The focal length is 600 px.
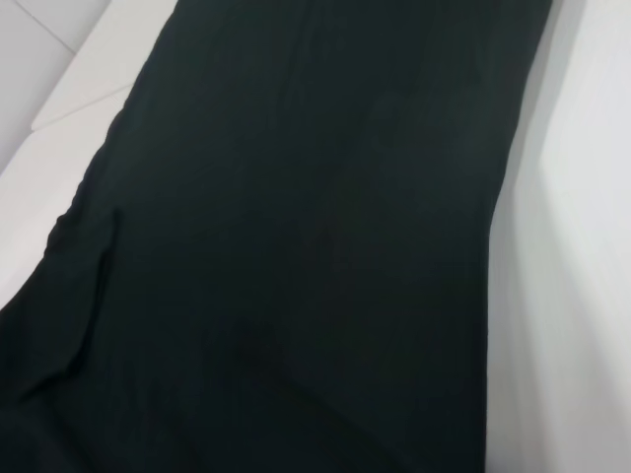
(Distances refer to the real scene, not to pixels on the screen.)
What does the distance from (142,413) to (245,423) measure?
87 mm

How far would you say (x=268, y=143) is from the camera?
0.45 metres

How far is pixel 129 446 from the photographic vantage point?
349mm

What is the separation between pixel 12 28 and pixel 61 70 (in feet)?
0.31

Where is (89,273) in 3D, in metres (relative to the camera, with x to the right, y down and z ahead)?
(-0.191, 0.029, 0.494)

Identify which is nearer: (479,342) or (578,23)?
(479,342)

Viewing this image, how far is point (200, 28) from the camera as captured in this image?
66.4 cm

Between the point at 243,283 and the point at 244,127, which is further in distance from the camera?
the point at 244,127

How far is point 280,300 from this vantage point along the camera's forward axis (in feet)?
1.12

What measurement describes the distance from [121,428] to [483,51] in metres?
0.31

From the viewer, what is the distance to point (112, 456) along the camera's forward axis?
0.35 metres

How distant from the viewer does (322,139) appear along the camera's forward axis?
0.41 m

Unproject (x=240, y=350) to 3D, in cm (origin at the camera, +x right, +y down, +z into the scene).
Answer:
(-4.5, 6.3, 33.4)

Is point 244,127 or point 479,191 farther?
point 244,127

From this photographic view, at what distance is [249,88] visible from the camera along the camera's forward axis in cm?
51.3

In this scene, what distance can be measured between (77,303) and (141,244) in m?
0.07

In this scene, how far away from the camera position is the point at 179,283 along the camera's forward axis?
410mm

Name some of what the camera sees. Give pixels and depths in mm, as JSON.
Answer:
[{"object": "cloth", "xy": [296, 246], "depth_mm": 359}]
